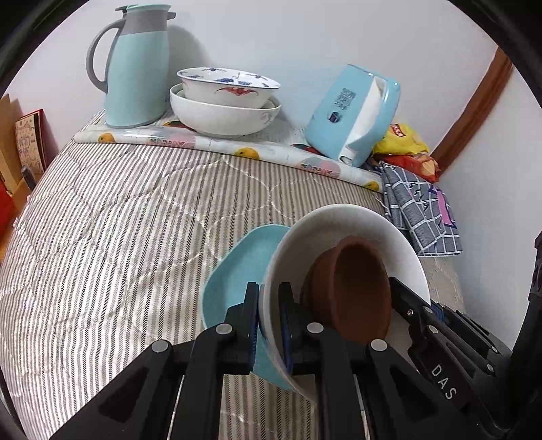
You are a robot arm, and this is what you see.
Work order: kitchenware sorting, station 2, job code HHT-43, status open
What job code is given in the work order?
The job code is HHT-43.
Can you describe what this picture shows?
A black gripper is at a white dish with a brown bowl or cup in it, over a striped surface that also holds a light blue-green plate, stacked bowls, two pale blue jugs, a folded dark cloth and a red and yellow packet.
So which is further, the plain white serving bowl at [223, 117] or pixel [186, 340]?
the plain white serving bowl at [223, 117]
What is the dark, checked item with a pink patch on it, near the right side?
It looks like a folded piece of cloth.
